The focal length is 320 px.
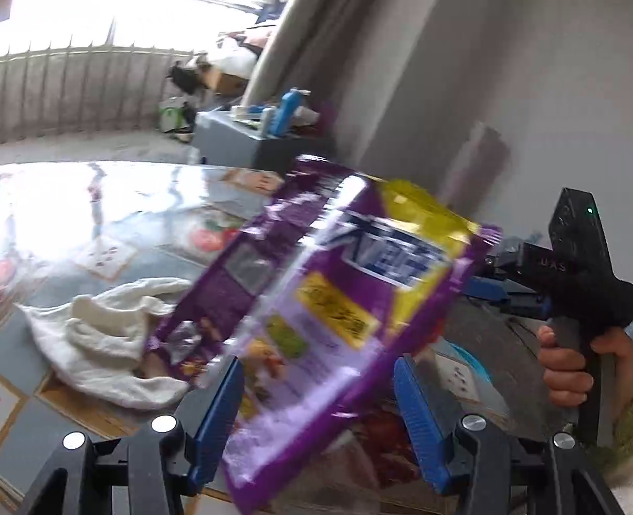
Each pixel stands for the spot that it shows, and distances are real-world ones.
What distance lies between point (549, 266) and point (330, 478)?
0.223m

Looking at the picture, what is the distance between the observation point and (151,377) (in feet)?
0.695

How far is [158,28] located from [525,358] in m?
2.946

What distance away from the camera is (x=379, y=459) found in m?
0.220

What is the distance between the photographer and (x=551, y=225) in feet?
0.901

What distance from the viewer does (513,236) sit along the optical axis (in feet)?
5.147

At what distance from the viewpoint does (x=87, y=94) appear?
1.537m

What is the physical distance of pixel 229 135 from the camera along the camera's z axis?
1.102 m

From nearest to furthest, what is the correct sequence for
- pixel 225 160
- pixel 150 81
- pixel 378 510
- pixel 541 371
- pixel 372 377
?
pixel 372 377 < pixel 378 510 < pixel 225 160 < pixel 541 371 < pixel 150 81

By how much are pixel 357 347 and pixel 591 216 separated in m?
0.234

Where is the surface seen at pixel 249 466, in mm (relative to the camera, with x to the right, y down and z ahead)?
(-38, 113, 147)

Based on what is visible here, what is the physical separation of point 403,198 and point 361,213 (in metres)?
0.027

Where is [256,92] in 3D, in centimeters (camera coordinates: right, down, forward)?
(-28.1, -78.5, 136.9)

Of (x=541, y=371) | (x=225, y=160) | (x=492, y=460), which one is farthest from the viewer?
(x=541, y=371)

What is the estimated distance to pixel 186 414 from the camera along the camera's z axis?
78 millimetres

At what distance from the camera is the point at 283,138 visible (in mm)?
1153

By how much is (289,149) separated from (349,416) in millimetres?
1203

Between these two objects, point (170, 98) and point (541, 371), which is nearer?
point (541, 371)

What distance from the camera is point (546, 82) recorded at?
1.237 metres

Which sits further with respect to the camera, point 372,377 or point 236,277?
point 236,277

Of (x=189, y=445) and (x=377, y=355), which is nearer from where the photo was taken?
(x=189, y=445)

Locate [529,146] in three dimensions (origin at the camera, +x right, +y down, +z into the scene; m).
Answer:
(1.155, -0.633, 1.408)

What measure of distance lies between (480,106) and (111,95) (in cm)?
234.3
